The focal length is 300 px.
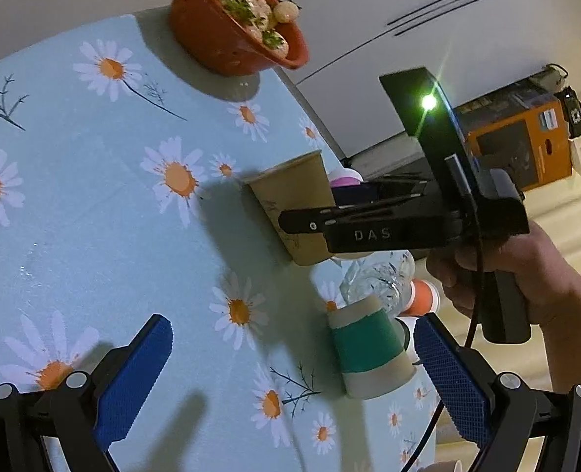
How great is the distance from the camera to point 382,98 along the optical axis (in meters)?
1.378

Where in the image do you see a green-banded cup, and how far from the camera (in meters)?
[368, 347], 0.257 meters

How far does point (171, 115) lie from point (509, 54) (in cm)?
162.6

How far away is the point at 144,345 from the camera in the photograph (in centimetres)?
8.9

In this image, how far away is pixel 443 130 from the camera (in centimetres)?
14.2

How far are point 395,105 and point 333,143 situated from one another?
1.550 metres

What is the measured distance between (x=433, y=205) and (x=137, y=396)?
0.165 metres

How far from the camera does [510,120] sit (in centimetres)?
100.8

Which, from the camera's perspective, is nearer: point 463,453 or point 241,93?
point 241,93

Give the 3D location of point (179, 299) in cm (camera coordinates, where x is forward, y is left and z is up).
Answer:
(17.6, 6.8, -3.9)

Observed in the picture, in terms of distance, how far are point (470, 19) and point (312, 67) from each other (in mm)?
850

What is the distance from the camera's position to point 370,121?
1484 mm

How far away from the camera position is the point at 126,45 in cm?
18.9

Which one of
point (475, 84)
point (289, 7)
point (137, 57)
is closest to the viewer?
point (137, 57)

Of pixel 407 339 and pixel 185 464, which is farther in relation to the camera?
pixel 407 339

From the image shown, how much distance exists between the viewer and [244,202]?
0.844ft

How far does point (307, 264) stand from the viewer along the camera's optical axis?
0.271 metres

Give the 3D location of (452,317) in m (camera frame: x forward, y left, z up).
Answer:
(1.091, -0.665, -0.337)
